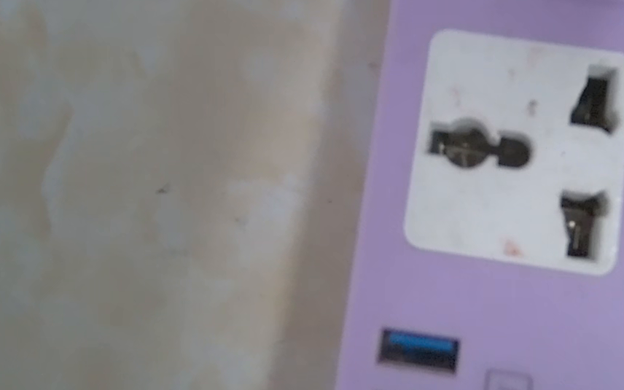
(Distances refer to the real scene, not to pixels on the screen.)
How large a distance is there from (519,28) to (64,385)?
107 mm

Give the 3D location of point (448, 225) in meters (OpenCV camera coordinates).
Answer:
(0.020, 0.004, 0.067)

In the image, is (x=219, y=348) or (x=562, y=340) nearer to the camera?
(x=562, y=340)

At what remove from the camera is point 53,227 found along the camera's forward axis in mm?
117

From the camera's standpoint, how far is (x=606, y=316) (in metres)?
0.06

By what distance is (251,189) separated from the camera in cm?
10.6

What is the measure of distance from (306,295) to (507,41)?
60 mm

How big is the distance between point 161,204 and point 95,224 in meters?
0.01

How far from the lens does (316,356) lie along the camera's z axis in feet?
0.33

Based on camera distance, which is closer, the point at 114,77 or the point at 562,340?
the point at 562,340

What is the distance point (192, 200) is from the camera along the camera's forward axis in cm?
10.9

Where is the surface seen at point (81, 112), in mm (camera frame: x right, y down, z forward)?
(-45, -16, 117)

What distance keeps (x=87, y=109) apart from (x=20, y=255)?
0.100 feet

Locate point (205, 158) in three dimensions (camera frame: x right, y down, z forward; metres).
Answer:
(-0.020, -0.007, 0.109)

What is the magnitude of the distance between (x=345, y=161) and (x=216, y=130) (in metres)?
0.03

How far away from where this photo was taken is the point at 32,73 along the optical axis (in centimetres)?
12.0

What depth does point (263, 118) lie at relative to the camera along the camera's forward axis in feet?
0.35

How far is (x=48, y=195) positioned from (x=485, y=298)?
0.09m

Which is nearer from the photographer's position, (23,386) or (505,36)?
(505,36)

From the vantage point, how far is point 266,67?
107 mm

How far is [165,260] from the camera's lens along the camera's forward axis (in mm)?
110
